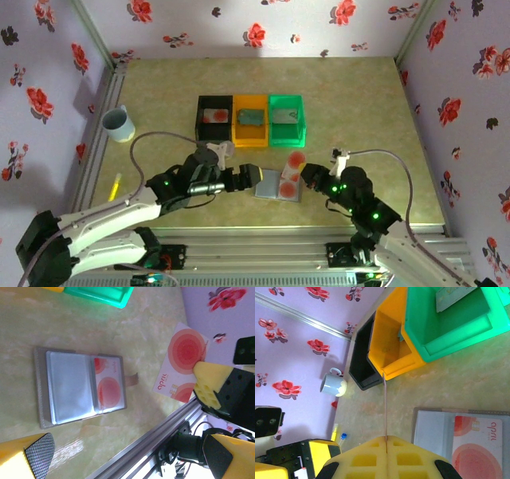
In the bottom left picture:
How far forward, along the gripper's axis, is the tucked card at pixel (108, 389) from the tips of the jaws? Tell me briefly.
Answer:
16.1 cm ahead.
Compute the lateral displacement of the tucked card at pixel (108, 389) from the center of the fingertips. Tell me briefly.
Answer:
3.7 cm to the left.
